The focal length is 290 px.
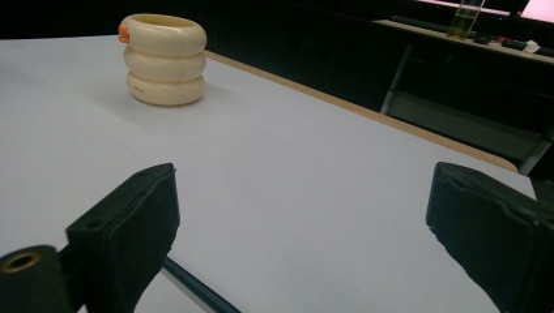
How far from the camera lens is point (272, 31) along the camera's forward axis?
1591mm

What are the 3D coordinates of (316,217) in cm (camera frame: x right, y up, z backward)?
(3.5, -5.2, -24.5)

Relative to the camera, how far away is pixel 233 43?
1.668 metres

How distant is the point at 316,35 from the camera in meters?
1.570

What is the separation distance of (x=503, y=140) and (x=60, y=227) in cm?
189.3

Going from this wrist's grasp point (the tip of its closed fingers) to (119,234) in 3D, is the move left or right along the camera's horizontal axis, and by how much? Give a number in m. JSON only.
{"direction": "left", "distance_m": 0.042}

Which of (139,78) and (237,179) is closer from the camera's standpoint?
(237,179)

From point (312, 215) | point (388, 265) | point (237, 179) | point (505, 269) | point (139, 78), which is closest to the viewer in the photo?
point (505, 269)

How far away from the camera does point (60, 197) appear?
0.217m

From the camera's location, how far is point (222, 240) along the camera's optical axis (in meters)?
0.208

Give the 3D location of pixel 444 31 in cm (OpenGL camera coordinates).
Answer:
(73.7, 54.6, -123.4)

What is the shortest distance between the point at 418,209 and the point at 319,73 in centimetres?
150.8

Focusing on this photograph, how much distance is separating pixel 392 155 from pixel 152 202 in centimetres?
34.1

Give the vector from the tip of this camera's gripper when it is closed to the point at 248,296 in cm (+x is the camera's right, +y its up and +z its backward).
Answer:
(-2.6, -8.1, -6.3)

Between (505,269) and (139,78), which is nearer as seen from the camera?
(505,269)

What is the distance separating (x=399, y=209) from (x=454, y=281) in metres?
0.076

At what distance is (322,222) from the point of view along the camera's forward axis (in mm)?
241

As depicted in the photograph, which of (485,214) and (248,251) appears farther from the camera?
(248,251)

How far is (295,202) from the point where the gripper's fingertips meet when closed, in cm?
14.9

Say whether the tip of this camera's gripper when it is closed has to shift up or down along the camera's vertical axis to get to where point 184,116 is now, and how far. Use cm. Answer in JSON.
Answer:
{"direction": "up", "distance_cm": 5.7}

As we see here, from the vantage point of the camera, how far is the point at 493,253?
67 mm

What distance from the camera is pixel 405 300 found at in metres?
0.189

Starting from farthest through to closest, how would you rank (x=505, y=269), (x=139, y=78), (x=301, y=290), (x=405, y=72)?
(x=405, y=72) → (x=139, y=78) → (x=301, y=290) → (x=505, y=269)

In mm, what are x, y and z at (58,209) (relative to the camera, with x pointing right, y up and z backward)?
(-161, -39, -207)

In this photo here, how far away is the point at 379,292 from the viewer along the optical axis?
0.191 metres

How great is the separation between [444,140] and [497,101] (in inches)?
55.44

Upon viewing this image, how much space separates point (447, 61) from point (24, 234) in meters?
1.813
